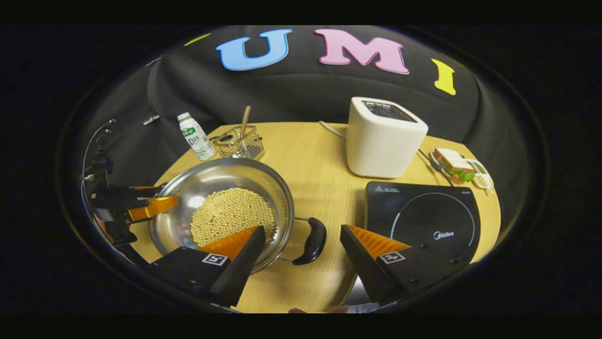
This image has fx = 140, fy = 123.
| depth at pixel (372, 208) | 184mm |
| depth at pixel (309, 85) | 469mm |
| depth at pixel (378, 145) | 207mm |
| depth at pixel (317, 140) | 413mm |
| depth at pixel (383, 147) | 207mm |
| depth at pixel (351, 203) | 253mm |
